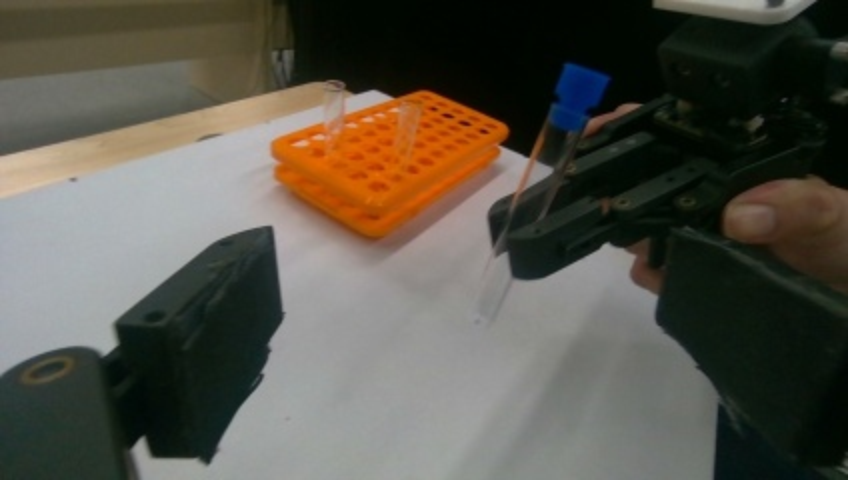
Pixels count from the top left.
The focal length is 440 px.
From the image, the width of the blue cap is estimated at 0.014 m.
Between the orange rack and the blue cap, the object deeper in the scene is the orange rack.
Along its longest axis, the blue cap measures 0.021 m.
